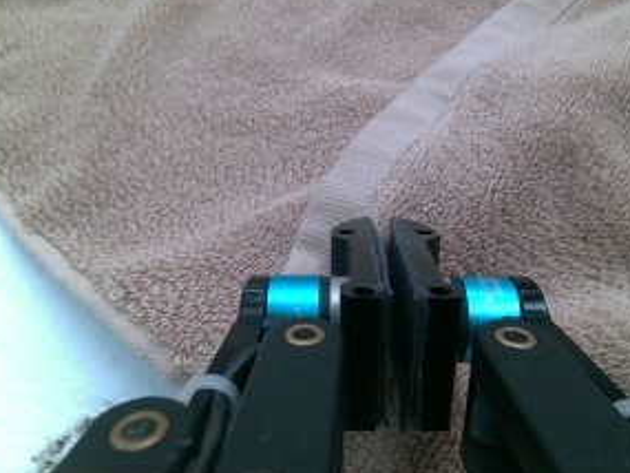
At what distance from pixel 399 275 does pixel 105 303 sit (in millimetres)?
93

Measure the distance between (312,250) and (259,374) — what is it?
0.209 feet

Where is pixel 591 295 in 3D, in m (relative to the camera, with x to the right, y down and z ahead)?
(0.065, 0.014, 0.109)

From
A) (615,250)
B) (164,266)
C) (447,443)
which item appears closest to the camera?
(447,443)

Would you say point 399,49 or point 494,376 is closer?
point 494,376

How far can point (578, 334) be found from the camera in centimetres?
9.8

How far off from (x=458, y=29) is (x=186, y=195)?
130 mm

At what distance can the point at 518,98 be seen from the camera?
0.157 metres

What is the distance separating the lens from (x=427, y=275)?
0.084 meters

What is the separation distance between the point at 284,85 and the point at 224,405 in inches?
5.79

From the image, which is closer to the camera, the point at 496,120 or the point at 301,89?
the point at 496,120

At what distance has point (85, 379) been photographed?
0.428 ft

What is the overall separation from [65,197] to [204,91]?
0.212 ft

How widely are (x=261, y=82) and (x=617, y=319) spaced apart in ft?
0.479

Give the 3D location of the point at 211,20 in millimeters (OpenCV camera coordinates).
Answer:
(-46, -96, 215)

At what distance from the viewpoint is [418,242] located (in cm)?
9.5

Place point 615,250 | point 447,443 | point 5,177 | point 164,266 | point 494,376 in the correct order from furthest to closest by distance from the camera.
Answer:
1. point 5,177
2. point 164,266
3. point 615,250
4. point 447,443
5. point 494,376

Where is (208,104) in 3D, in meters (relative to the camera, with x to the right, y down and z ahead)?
(-0.040, -0.050, 0.185)

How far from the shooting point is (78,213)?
0.530 ft

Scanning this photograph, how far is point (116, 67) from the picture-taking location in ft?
0.664

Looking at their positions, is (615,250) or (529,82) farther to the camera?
(529,82)

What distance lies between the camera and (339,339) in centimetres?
7.1

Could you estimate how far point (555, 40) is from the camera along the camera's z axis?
0.177 m
